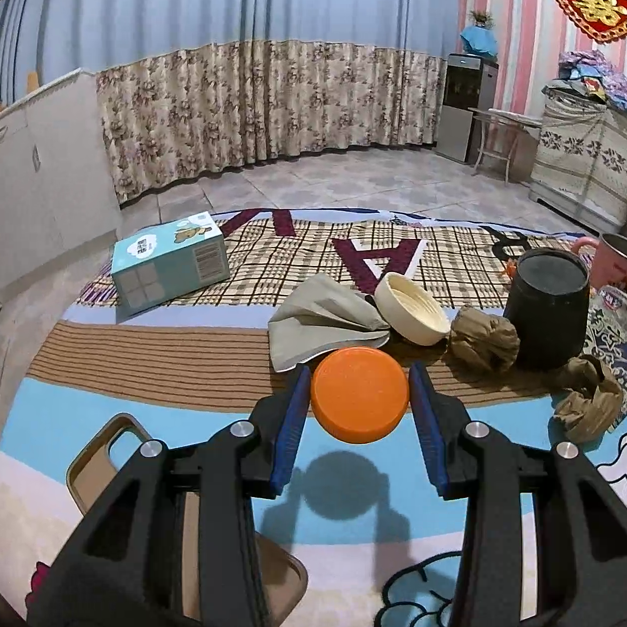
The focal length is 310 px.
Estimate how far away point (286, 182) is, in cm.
181.6
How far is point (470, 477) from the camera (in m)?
0.060
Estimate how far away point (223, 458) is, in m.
0.061
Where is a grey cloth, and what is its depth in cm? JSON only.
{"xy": [318, 317], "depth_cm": 21.0}
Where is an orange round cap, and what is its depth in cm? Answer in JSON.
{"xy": [360, 403], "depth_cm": 11.1}
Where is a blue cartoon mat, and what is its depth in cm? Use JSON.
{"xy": [108, 397], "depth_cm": 15.8}
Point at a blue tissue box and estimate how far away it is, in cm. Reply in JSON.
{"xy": [170, 264], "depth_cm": 22.7}
